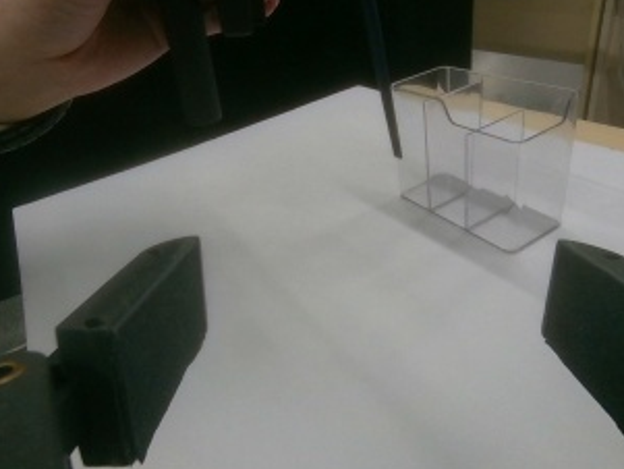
1. For this image, determine the depth of point x=444, y=347. (Unit: inches)
10.0 in.
2. For the log: distance between point x=330, y=353 and point x=96, y=169? (Unit: inches)
42.1 in.
3. What's the distance from my viewpoint to point x=330, y=353? (Unit: inches)
10.5 in.
4. Seen from the camera, which is farther off, point x=142, y=108 or point x=299, y=148?
Point x=142, y=108.
5. How long would a straight line from point x=444, y=347 to point x=142, y=108 be? (Unit: inches)
40.2 in.
